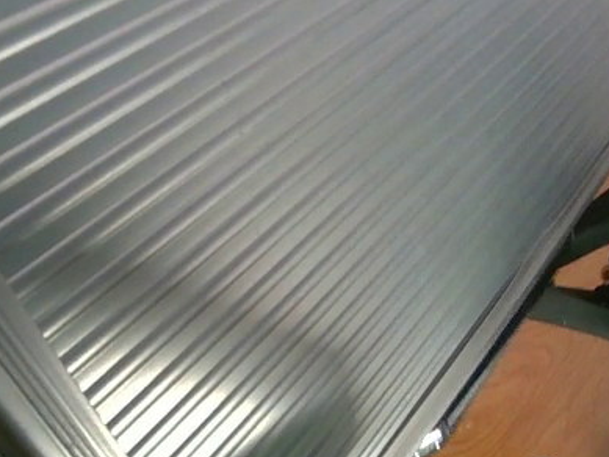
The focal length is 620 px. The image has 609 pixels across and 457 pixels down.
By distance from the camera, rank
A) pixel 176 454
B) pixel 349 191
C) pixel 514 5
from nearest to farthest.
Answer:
pixel 176 454, pixel 349 191, pixel 514 5

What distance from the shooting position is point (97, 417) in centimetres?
6.4

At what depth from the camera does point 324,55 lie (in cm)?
8.9

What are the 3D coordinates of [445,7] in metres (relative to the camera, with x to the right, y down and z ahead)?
(0.024, -0.038, 0.110)

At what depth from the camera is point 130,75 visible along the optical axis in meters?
0.07

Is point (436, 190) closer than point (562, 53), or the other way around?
point (436, 190)

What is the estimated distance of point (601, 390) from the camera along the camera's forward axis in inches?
16.25

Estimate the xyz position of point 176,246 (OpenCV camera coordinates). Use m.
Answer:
(-0.015, 0.002, 0.071)

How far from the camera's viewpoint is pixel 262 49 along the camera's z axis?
0.08 meters

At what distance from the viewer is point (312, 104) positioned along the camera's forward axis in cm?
8.8

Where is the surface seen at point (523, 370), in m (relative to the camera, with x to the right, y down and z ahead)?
(0.109, 0.071, 0.311)

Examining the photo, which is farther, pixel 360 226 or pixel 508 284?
pixel 508 284

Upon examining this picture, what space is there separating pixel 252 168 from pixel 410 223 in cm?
3.7

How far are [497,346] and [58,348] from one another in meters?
0.10

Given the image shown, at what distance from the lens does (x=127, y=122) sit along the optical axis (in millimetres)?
66

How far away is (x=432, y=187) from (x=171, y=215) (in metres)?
0.06

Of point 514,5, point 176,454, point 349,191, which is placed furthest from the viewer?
point 514,5

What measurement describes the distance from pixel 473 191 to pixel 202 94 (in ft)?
0.22

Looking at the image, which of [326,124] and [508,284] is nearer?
[326,124]

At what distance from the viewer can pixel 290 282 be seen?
8.6 cm

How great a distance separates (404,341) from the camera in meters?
0.11

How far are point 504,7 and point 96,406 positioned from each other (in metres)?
0.11
